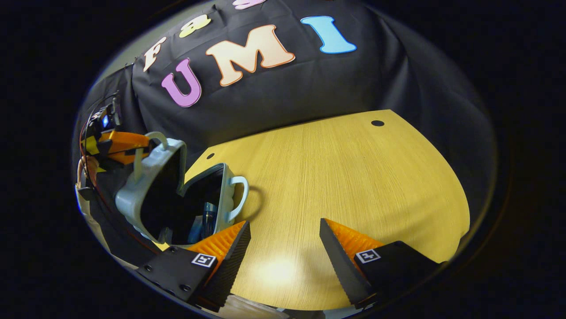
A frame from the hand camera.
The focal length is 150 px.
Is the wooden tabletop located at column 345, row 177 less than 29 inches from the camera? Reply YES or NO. YES
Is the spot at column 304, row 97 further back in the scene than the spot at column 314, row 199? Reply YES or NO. YES
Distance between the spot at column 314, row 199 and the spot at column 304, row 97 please 20 inches
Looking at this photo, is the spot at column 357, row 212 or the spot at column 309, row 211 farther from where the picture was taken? the spot at column 309, row 211
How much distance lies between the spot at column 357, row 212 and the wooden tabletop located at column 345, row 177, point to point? 4 inches
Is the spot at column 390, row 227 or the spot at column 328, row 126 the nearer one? the spot at column 390, row 227
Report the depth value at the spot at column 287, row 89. 22 inches
